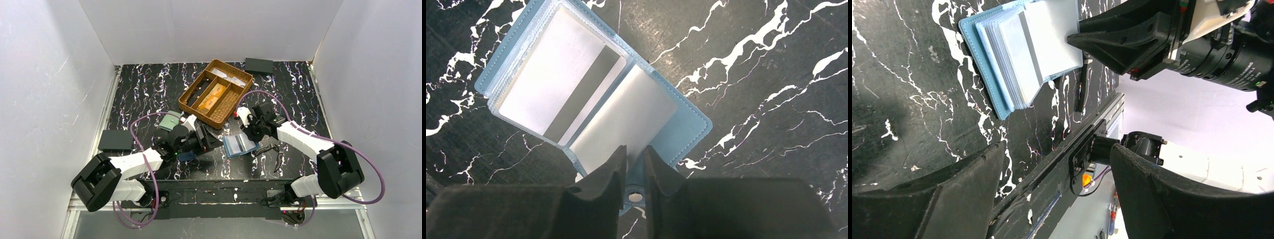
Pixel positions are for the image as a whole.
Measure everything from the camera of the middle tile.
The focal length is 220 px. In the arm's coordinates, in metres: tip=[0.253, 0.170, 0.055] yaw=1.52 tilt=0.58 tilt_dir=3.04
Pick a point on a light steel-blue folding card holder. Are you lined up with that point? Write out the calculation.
Light steel-blue folding card holder: at (685, 127)
Spot straight below the gripper: (626, 128)
Gap right in the picture ≈ 0.037 m
Gap up in the picture ≈ 0.017 m
Picture right, in the arm's axes = (cos(yaw), sin(yaw)) = (cos(1.52), sin(1.52)) = (0.051, 0.999)
Picture up, in the arm's axes = (-sin(yaw), cos(yaw)) = (-0.999, 0.051)
Move = gap right × picture right + gap up × picture up = 0.037 × (0.051, 0.999) + 0.017 × (-0.999, 0.051) = (-0.015, 0.038) m
Target = tip + move = (0.253, 0.170) + (-0.015, 0.038) = (0.238, 0.208) m
Length of the move = √((-0.015)² + 0.038²) = 0.041 m
Lined up (within 0.02 m)? 0.041 ≥ 0.02, so no
